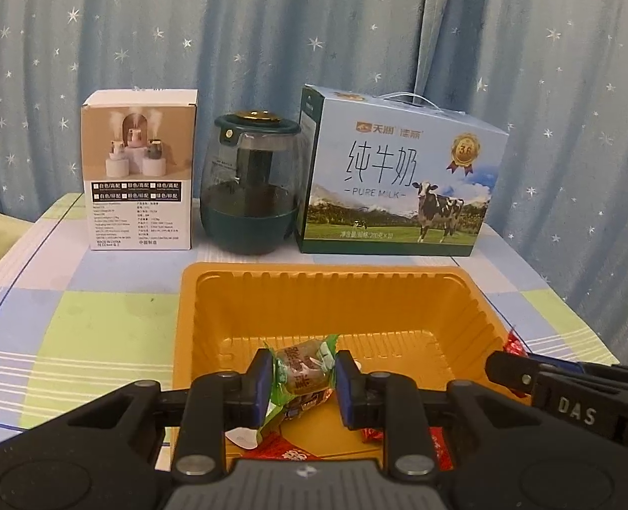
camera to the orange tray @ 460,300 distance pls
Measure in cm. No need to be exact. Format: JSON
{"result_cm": 35}
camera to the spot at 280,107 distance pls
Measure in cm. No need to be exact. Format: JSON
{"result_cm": 71}
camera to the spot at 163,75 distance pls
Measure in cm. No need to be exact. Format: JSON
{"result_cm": 65}
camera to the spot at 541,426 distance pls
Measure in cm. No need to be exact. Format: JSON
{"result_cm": 6}
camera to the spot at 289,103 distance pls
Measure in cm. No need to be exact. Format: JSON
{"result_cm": 71}
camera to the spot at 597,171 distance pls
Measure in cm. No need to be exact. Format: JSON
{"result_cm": 63}
